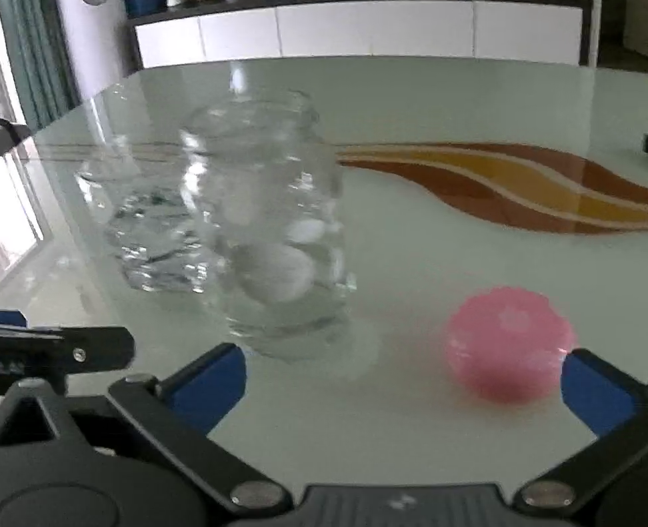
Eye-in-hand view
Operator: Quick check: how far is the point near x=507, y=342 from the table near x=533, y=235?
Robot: approximately 11.9 cm
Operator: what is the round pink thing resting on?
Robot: it's resting on the pale glossy table.
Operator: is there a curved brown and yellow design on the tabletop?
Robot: yes, there is.
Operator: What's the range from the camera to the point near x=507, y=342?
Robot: approximately 21.0 cm
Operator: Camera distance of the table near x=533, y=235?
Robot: approximately 30.2 cm
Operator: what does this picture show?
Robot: a gripper with blue-padded fingers is open over a pale glossy table that has a round pink object and some clear glassware on it.
